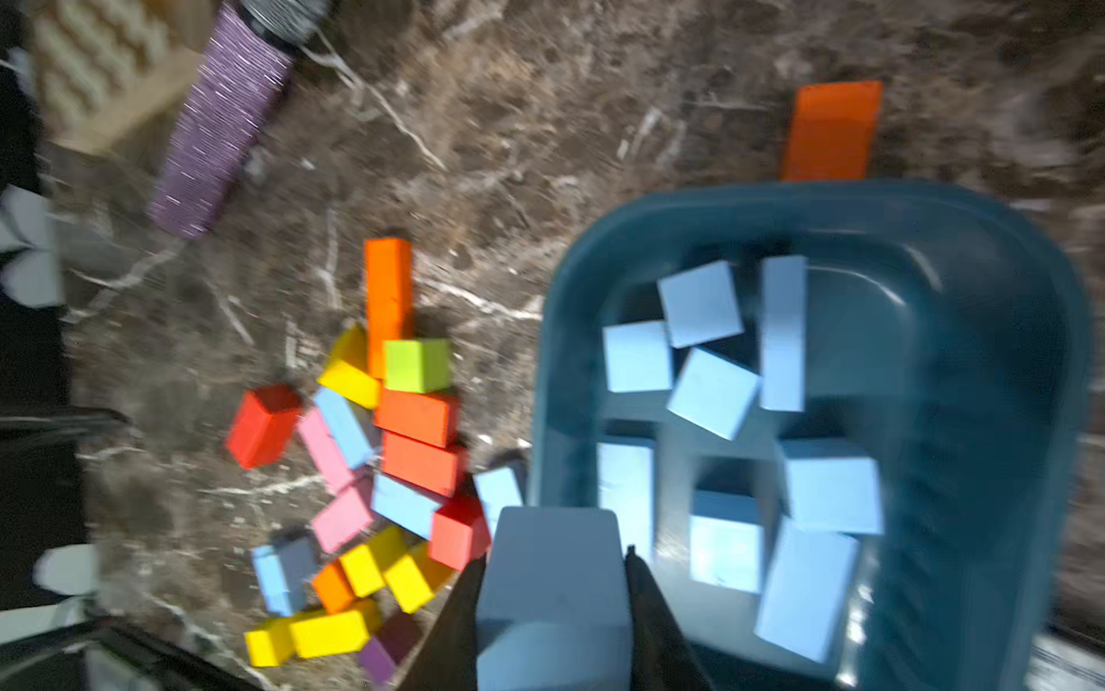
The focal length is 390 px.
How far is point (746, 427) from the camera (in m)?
0.20
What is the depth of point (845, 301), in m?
0.17
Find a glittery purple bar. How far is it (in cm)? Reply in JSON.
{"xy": [243, 73], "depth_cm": 27.3}
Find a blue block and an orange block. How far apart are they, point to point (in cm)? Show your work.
Blue block: pixel (715, 387), depth: about 17.3 cm
Orange block: pixel (834, 121), depth: about 16.3 cm
Offset in the image plane: about 11.5 cm
Depth offset = 17.3 - 16.3 = 1.0 cm
Total distance = sqrt(offset in the image plane^2 + depth offset^2) = sqrt(11.5^2 + 1.0^2) = 11.5 cm
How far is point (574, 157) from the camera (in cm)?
22.1
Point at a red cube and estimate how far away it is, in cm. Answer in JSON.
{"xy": [266, 418], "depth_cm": 30.1}
